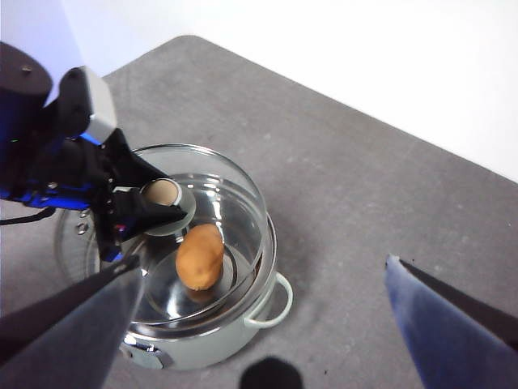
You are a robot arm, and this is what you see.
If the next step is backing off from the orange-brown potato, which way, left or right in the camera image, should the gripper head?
right
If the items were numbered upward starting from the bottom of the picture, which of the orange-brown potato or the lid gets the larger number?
the lid
